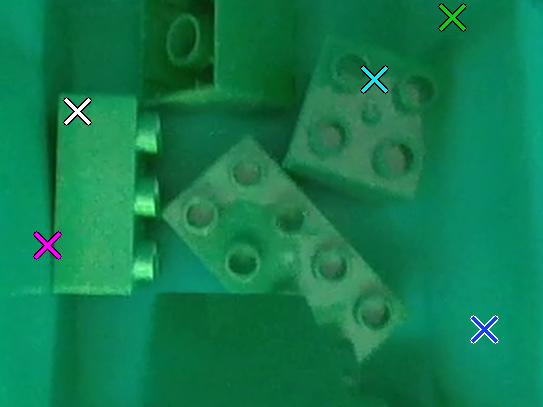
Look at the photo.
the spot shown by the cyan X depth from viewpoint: 17.2 cm
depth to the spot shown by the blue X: 16.1 cm
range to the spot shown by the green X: 16.7 cm
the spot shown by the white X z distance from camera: 17.6 cm
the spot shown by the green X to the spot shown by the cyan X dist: 2.2 cm
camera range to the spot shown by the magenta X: 17.2 cm
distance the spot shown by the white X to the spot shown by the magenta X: 3.3 cm
